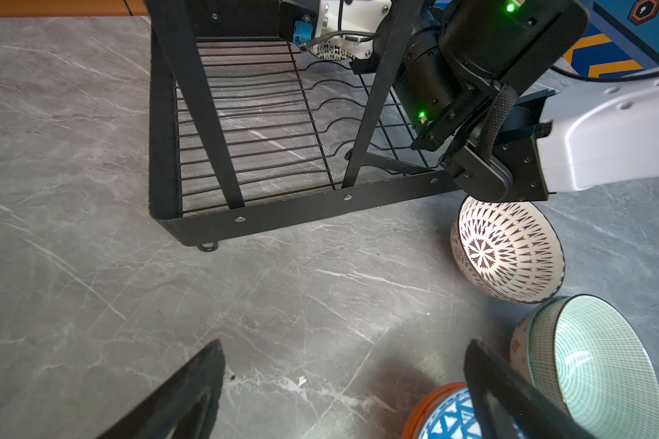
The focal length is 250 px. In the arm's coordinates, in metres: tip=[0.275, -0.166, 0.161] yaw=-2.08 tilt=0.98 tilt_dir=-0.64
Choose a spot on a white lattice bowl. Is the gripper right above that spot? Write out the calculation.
White lattice bowl: at (507, 250)
Spot straight below the gripper: (312, 357)
Gap right in the picture ≈ 0.219 m
Gap up in the picture ≈ 0.100 m
Picture right, in the arm's axes = (cos(yaw), sin(yaw)) = (cos(-2.08), sin(-2.08)) = (-0.487, -0.873)
Picture up, in the arm's axes = (-sin(yaw), cos(yaw)) = (0.873, -0.487)
Move = gap right * picture right + gap up * picture up = 0.219 * (-0.487, -0.873) + 0.100 * (0.873, -0.487) = (-0.019, -0.240) m
Target = tip + move = (0.275, -0.166) + (-0.019, -0.240) = (0.256, -0.406) m
Distance to move = sqrt((-0.019)^2 + (-0.240)^2) = 0.241 m
Lined up (within 0.02 m)? 0.241 >= 0.02, so no
